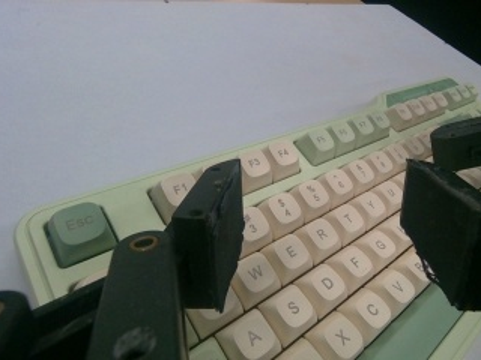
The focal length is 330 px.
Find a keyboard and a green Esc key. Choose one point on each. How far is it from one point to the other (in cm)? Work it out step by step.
Keyboard: at (332, 297), depth ≈ 13.1 cm
Green Esc key: at (80, 233), depth ≈ 11.1 cm
Gap in the image plane ≈ 9.4 cm
Depth gap = 13.1 - 11.1 = 2.0 cm
Straight-line distance = √(gap in the image plane² + depth gap²) = √(9.4² + 2.0²) = 9.6 cm
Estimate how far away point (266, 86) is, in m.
0.28
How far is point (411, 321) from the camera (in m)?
0.14
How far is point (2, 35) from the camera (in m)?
0.23
